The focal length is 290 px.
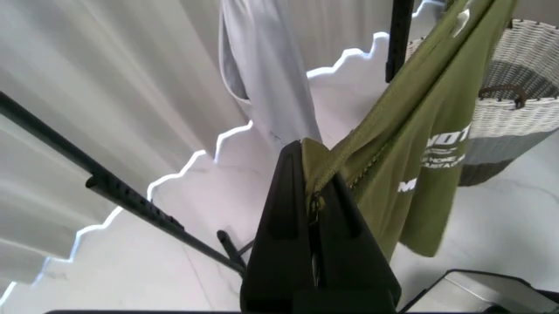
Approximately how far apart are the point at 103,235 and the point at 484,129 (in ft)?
5.045

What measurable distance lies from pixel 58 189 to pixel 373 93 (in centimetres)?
142.6

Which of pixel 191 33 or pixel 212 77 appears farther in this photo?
pixel 212 77

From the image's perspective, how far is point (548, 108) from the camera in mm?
675

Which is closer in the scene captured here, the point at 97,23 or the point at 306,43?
the point at 97,23

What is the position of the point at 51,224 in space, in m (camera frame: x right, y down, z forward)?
(-0.941, 0.283, 1.168)

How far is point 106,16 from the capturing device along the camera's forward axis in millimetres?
838

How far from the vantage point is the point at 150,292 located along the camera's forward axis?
1.105 metres

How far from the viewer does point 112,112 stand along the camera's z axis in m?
1.027

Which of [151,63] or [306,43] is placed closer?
[151,63]

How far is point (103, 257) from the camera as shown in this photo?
4.057 ft

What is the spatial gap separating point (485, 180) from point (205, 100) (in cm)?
113.4

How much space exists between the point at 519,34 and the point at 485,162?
15.48 inches

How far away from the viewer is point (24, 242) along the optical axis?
3.591 ft

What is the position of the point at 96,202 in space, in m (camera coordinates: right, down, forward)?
(-0.789, 0.200, 1.225)

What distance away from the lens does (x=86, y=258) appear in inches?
49.32

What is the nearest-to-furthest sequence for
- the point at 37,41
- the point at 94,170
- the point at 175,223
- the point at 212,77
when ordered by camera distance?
the point at 94,170, the point at 175,223, the point at 37,41, the point at 212,77

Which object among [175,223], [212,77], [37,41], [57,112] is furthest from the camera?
[212,77]

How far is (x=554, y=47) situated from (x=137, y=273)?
1619 millimetres

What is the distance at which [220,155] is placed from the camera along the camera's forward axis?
1409mm

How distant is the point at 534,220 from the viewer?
0.917 meters

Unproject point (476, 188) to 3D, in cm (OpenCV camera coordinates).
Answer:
(72.4, 11.6, 101.9)

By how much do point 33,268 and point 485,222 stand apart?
5.885 feet
